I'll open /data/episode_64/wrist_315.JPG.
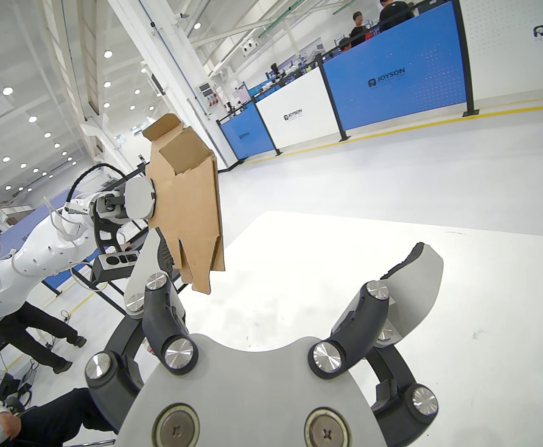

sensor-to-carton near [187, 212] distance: 23 centimetres
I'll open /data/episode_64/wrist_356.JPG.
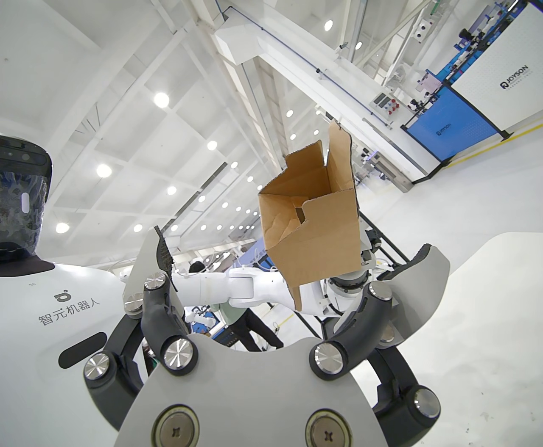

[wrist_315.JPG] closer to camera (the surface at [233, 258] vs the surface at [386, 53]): the surface at [233, 258]
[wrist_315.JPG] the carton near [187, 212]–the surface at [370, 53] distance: 299 centimetres
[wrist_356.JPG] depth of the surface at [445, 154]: 313 centimetres
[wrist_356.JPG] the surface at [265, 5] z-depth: 304 centimetres
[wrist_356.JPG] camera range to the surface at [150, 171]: 403 centimetres
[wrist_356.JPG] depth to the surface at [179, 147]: 409 centimetres
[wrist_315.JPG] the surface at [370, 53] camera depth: 206 centimetres
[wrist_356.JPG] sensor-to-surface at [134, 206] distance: 443 centimetres
